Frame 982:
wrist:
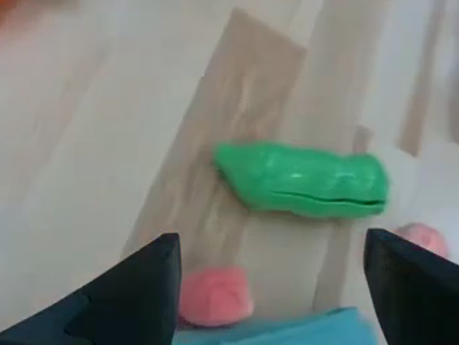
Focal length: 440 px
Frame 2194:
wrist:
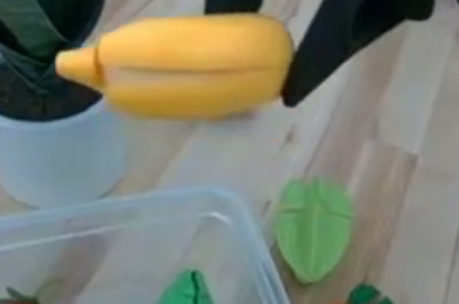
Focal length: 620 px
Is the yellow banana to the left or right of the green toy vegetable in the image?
Left
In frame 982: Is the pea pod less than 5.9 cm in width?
Yep
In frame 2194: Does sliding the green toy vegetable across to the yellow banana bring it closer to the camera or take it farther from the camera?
Closer
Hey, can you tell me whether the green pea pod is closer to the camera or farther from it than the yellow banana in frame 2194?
Farther
